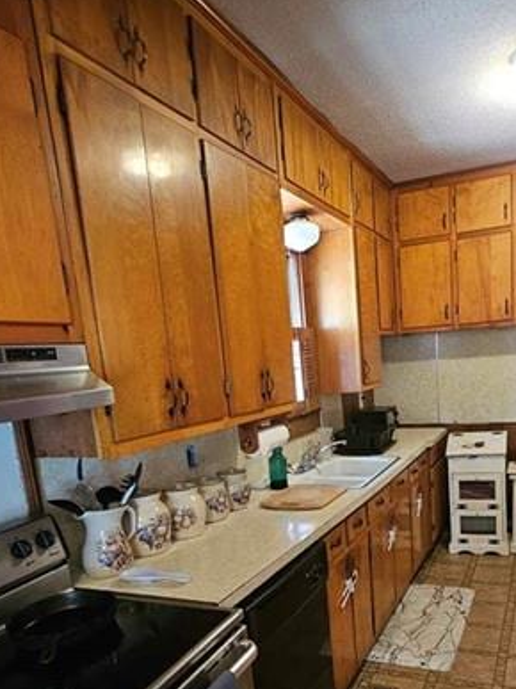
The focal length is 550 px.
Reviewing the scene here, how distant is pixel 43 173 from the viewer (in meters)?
1.57

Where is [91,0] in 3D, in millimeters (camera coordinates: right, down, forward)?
(-402, -845, 1770)

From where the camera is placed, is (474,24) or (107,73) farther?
(474,24)

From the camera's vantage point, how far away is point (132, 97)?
6.04 ft

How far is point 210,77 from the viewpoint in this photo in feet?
7.28

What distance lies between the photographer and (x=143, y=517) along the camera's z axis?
6.04ft

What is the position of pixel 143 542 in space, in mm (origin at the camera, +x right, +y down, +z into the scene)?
(-383, 677, 1818)

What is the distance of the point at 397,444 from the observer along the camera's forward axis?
3.63 meters

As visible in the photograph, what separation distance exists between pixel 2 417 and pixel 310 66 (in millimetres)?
2024

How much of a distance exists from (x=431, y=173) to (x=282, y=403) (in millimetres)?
2460

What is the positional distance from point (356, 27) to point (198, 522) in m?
1.92

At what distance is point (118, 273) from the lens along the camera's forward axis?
5.57ft

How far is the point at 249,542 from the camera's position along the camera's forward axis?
185cm

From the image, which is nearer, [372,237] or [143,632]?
[143,632]

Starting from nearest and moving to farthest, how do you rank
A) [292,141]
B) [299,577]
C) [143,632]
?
[143,632], [299,577], [292,141]

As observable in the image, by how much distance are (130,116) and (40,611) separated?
139 centimetres

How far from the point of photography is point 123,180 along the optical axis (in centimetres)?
176

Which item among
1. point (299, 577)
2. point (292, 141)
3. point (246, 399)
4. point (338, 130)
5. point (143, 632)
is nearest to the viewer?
point (143, 632)

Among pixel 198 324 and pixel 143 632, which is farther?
pixel 198 324

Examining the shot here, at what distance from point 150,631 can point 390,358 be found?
3574 mm

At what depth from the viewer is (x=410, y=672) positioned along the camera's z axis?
2.27 metres

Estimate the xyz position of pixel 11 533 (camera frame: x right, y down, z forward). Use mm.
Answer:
(-661, 529, 1530)

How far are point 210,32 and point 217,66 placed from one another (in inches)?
3.7
